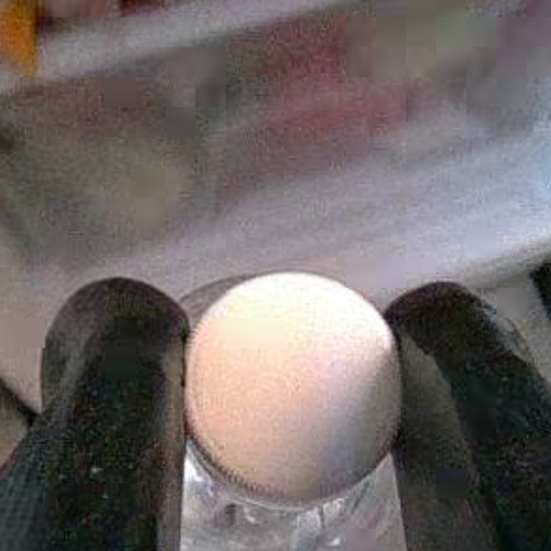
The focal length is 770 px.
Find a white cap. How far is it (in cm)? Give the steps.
Location: (294, 371)
Edge pixels: (293, 273), (293, 503)
Span in the image = 503 − 273 = 230 px
Physical span ≈ 2.7 cm
Depth = focal length × physical span / span in the image = 770 × 2.7 / 230 = 9.0 cm
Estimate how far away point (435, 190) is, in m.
0.759
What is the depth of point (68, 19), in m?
0.519
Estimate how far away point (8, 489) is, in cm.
6.3
